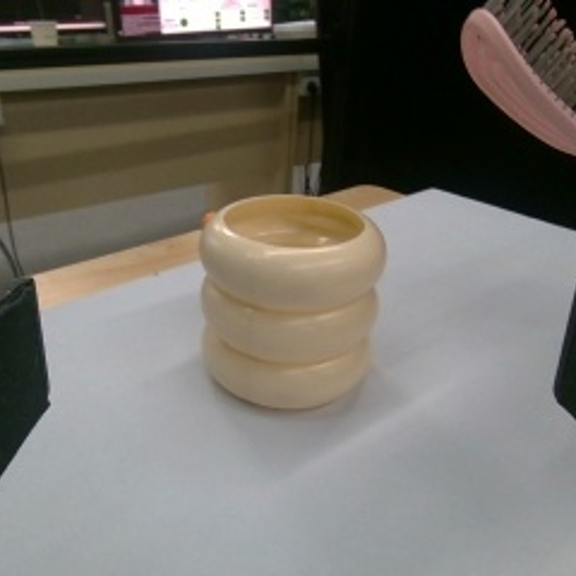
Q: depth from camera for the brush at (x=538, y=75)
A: About 21.6 centimetres.
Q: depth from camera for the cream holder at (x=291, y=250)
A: About 25.7 centimetres.
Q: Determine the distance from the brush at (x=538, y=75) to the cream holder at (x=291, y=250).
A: Just about 12.9 centimetres.
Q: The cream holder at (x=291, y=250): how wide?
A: Best guess: 9.8 centimetres.
